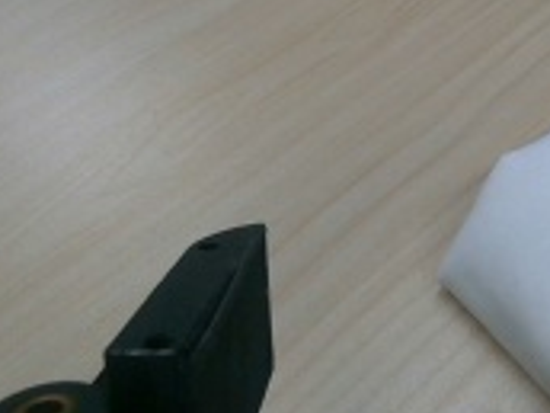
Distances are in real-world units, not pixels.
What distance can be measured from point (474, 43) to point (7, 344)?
7.50 inches

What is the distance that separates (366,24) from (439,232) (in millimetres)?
103

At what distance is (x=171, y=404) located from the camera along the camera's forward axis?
0.072 meters

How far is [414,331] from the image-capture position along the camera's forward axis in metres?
0.196

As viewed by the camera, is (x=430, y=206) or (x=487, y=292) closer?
(x=487, y=292)

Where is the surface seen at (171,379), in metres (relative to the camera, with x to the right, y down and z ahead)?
(-0.010, 0.017, 0.072)

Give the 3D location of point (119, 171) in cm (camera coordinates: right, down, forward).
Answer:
(-5.5, -1.3, 26.5)

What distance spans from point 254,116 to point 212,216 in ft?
0.145

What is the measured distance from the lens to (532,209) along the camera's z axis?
17.5 cm

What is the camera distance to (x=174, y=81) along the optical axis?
11.20 inches

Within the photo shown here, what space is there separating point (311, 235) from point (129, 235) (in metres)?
0.064

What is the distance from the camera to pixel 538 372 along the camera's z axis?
0.168 metres

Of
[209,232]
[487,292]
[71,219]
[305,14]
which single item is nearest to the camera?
[487,292]

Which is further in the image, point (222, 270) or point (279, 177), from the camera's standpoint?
point (279, 177)

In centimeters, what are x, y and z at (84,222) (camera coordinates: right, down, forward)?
(-6.4, 0.6, 25.6)

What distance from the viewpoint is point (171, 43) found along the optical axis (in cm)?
29.9

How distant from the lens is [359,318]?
20.3 centimetres

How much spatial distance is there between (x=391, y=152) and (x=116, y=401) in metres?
0.175

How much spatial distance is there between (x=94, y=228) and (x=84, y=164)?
0.031 m

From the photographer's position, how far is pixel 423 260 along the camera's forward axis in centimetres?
20.8

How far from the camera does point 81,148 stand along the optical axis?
0.277 meters

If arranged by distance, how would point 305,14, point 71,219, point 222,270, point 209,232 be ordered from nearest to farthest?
point 222,270, point 209,232, point 71,219, point 305,14
